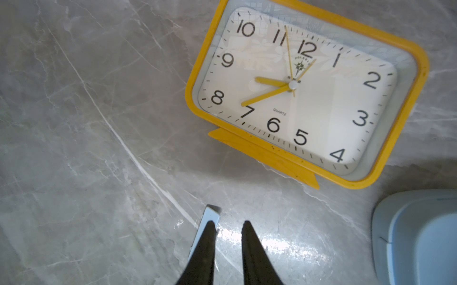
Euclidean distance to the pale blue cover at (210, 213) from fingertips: 0.070m
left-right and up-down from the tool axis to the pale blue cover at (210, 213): left by 0.017m, down by 0.046m
